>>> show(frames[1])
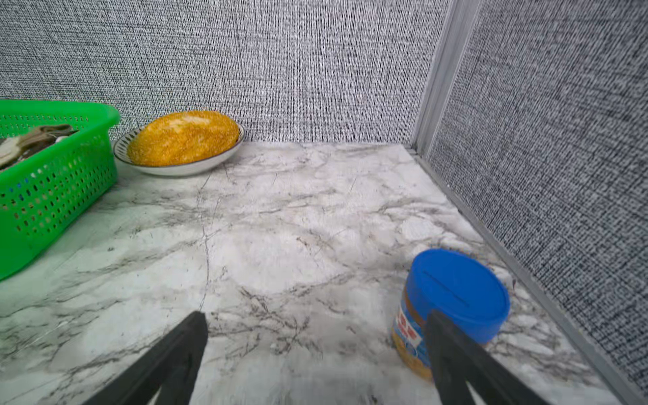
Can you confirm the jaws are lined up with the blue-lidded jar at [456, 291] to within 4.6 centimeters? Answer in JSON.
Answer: {"result": false}
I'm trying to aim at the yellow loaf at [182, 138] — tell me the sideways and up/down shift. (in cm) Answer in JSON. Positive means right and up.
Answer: {"right_cm": -20.6, "up_cm": 0.6}
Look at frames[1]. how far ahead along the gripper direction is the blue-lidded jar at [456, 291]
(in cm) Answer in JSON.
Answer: {"result_cm": 4.7}
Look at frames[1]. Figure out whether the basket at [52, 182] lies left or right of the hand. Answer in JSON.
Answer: {"result": "left"}
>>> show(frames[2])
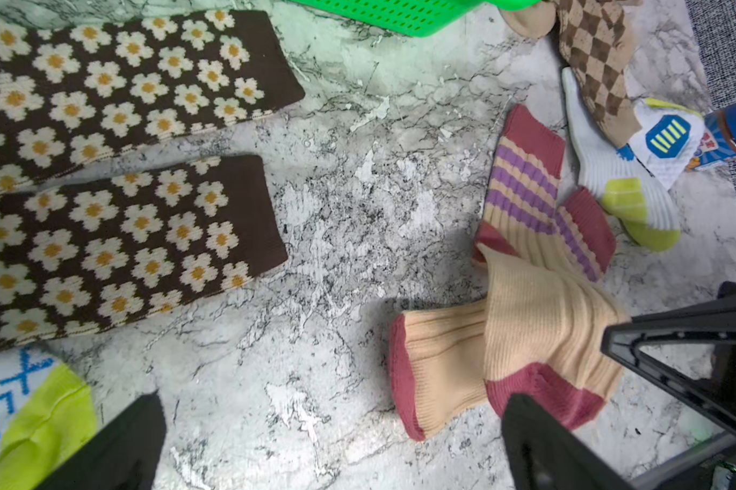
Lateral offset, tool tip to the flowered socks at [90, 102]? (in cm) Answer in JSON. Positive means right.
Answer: {"right_cm": -13.1}
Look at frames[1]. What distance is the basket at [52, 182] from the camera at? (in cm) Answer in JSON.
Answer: {"result_cm": 24.4}
